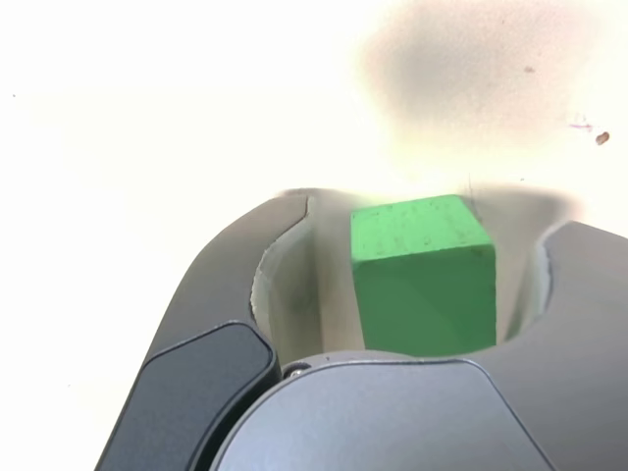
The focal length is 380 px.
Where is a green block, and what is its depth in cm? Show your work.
Pixel: (422, 252)
Opposite edges: (354, 287), (494, 269)
Size in the image = √((494 - 354)² + (287 - 269)²) = 141 px
Physical size ≈ 4.1 cm
Distance = focal length × physical size / size in the image = 380 × 4.1 / 141 = 11.0 cm
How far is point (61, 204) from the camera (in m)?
0.155
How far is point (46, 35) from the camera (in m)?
0.129
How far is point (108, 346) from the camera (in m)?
0.186
